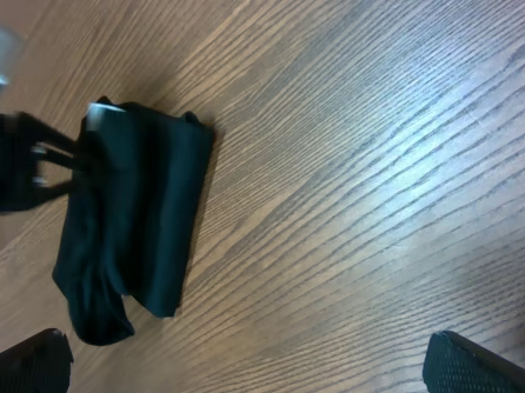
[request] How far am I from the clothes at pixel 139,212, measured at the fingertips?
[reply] 30.7 centimetres.
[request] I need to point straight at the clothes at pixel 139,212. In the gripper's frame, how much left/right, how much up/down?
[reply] Left by 10.9 centimetres / down by 8.9 centimetres.
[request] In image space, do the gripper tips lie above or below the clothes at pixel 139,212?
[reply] Below.
